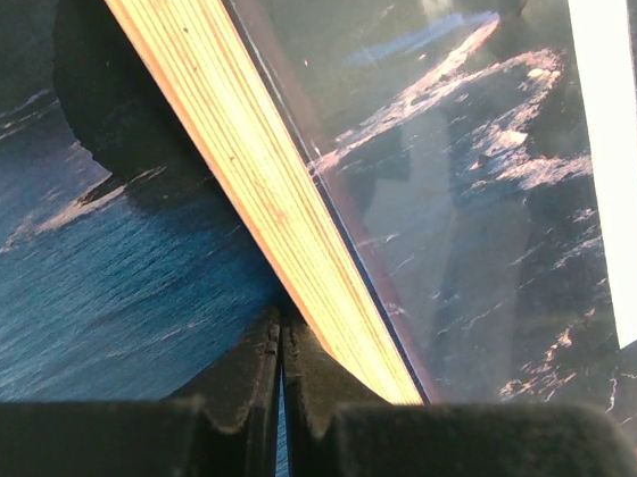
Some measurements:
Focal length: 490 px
the spot at pixel (149,381) range from camera (meters):
0.143
line length the spot at pixel (17,266) to the spot at pixel (113,291) (meters):
0.024
camera-to-spot at pixel (589,367) distance (meters):
0.211
camera depth of the spot at pixel (482,18) (meters):
0.131
est. distance the spot at pixel (482,18) to the spot at pixel (71,328) (meters):
0.136
the spot at pixel (449,18) camera range (meters):
0.129
dist the spot at pixel (149,381) to the spot at pixel (449,18) (meters):
0.130
